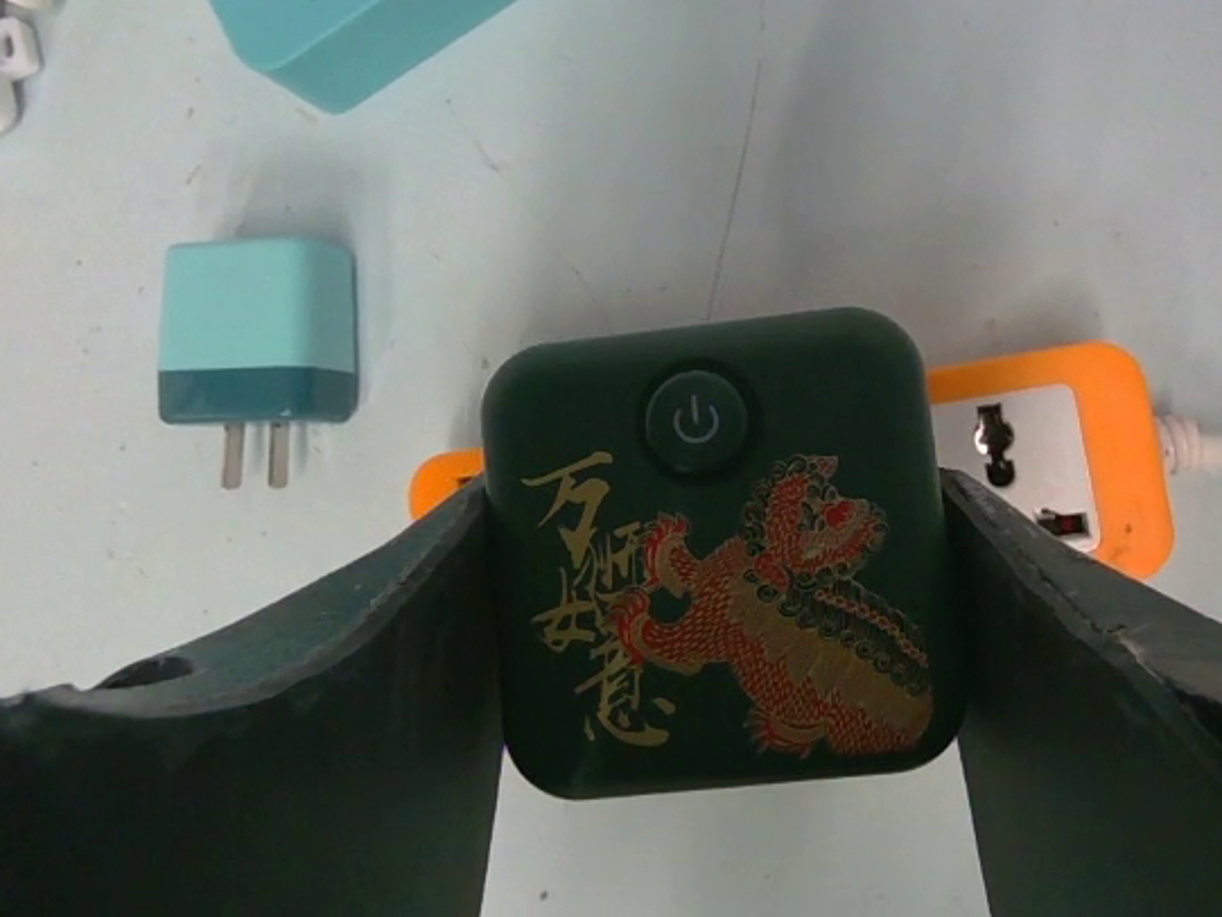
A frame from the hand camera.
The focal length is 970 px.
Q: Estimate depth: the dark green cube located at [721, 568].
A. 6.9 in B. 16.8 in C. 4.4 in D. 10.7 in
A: C
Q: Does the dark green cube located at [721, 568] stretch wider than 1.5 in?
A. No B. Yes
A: B
